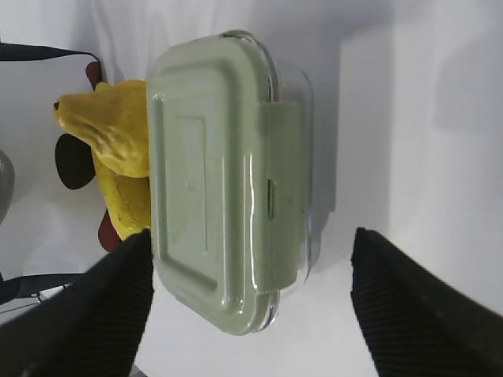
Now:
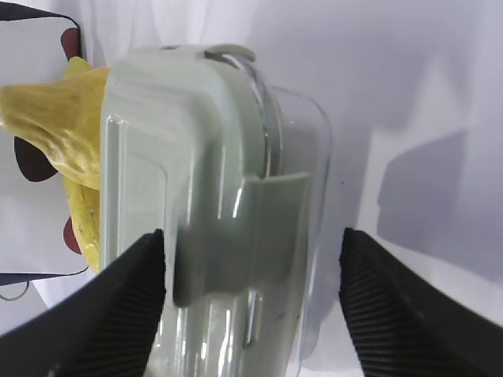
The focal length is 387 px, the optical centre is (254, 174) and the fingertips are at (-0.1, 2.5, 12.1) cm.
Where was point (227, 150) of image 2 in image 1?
[245, 89]
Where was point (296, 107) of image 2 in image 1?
[287, 75]
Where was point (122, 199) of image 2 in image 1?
[170, 153]
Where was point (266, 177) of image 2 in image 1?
[271, 101]
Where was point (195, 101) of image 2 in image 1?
[221, 63]
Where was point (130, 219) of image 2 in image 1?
[177, 165]
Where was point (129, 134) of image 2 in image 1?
[171, 104]
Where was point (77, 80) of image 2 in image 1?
[114, 89]
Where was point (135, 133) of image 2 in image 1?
[176, 101]
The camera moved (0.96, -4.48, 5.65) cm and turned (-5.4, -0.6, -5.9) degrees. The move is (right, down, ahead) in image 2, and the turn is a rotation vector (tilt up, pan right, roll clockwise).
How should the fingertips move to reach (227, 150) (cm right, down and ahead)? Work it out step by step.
Same point in image 1: (245, 89)
Lens distortion: small
Without the rotation = (245, 89) rotated by (5.4, 0.6, 5.9) degrees = (260, 50)
Disparity in y = 50 - 150 = -100 px
Pixels from centre = 50 - 174 = -124 px
Depth = (focal length * move down - pixels from centre * move ahead) / disparity = (387 * (-4.48) - (-124) * 5.65) / (-100) = (-1733.76 - (-700.6)) / (-100) = -1033.16 / (-100) = 10.3 cm
Right of the camera = (x - centre x) * depth / focal length = (227 - 254) * 10.3 / 387 = -0.7 cm
Down from the camera = (y - centre y) * depth / focal length = (150 - 174) * 10.3 / 387 = -0.6 cm
From the fingertips = (right, down, depth) - fingertips = (-0.7, -0.6, 10.3) - (-0.1, 2.5, 12.1) = (-0.6, -3.1, -1.8) cm
If I closed now, would that point be between the fingertips? no
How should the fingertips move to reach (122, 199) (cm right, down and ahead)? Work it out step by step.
Same point in image 1: (170, 153)
Lens distortion: small
Without the rotation = (170, 153) rotated by (5.4, 0.6, 5.9) degrees = (178, 108)
Disparity in y = 108 - 199 = -91 px
Pixels from centre = 108 - 174 = -66 px
Depth = (focal length * move down - pixels from centre * move ahead) / disparity = (387 * (-4.48) - (-66) * 5.65) / (-91) = (-1733.76 - (-372.9)) / (-91) = -1360.86 / (-91) = 15.0 cm
Right of the camera = (x - centre x) * depth / focal length = (122 - 254) * 15.0 / 387 = -5.1 cm
Down from the camera = (y - centre y) * depth / focal length = (199 - 174) * 15.0 / 387 = 1.0 cm
From the fingertips = (right, down, depth) - fingertips = (-5.1, 1.0, 15.0) - (-0.1, 2.5, 12.1) = (-5.0, -1.5, 2.9) cm
If I closed now, would that point be between the fingertips? no
